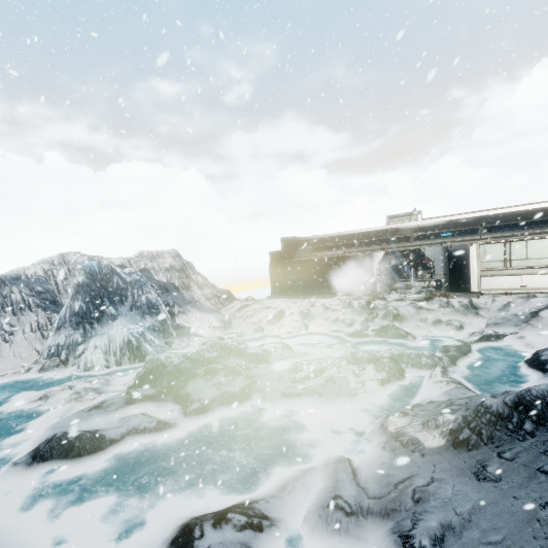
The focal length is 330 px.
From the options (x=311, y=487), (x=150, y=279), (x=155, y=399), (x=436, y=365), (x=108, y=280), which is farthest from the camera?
(x=150, y=279)

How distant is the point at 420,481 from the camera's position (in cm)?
533

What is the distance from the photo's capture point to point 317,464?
6.42 metres

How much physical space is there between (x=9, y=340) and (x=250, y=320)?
13.0 m

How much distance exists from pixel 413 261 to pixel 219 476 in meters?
24.6

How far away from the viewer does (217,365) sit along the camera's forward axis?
37.3 feet

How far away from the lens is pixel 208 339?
1703 centimetres

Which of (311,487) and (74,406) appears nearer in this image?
(311,487)

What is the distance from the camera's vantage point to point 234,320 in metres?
21.2

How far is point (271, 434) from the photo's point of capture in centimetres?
797

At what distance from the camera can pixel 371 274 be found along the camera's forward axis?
71.7 ft

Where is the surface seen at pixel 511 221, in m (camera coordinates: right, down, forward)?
(13.24, -2.80, 19.35)

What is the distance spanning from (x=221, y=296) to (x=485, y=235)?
17462 millimetres

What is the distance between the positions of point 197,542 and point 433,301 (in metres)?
16.0

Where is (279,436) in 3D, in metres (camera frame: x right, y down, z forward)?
(0.13, 4.00, 7.84)

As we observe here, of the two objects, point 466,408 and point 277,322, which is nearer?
point 466,408

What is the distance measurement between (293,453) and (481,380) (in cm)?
677

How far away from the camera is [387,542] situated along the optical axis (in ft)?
14.6

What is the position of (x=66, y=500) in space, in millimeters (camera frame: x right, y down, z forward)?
(-4106, 4486, 6040)

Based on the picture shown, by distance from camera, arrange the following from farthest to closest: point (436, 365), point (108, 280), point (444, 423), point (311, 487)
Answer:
point (108, 280) > point (436, 365) > point (444, 423) > point (311, 487)

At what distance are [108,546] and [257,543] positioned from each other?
2.41 meters

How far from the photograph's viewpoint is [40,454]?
276 inches
